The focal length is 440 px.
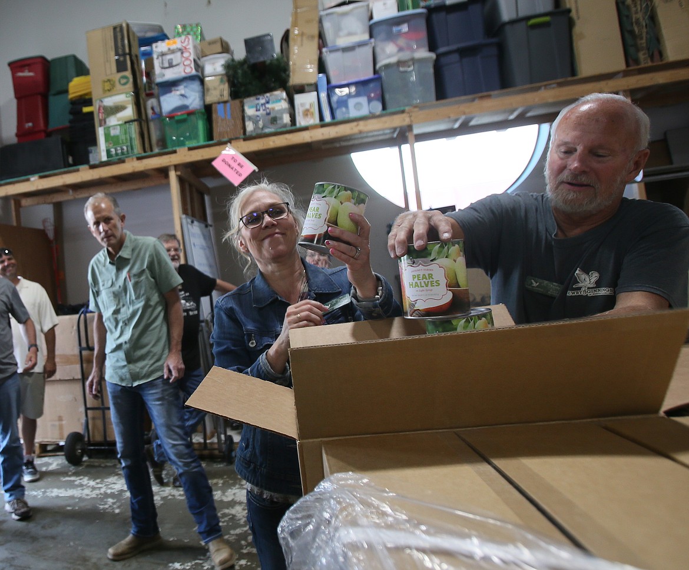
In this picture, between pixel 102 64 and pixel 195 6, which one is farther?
pixel 195 6

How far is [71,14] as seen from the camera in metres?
4.86

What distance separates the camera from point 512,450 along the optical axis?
24.1 inches

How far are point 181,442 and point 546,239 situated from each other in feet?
6.12

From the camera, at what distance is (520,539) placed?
385mm

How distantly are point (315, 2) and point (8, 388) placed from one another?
3.62m

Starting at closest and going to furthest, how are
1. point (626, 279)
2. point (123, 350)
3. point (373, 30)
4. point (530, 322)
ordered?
point (626, 279) < point (530, 322) < point (123, 350) < point (373, 30)

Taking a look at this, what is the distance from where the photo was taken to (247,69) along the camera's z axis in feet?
12.3

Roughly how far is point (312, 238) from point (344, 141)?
3.19m

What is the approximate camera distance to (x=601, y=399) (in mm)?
674

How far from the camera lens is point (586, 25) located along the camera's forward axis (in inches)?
128

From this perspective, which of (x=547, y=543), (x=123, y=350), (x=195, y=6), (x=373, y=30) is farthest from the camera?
(x=195, y=6)

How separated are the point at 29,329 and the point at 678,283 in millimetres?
3439

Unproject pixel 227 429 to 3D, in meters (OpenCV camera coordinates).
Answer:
(-0.93, 1.14, 3.47)

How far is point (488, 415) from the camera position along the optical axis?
68 centimetres

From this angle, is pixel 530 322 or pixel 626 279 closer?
pixel 626 279

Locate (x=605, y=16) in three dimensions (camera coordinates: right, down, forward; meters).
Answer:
(1.92, -1.98, 3.24)

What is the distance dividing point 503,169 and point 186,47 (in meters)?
2.93

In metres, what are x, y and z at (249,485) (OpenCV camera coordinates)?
(-0.25, 0.52, 1.14)

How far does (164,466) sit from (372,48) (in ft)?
11.9

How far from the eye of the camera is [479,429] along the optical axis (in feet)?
2.27

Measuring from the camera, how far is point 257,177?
423 cm

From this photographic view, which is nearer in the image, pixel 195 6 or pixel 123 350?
pixel 123 350
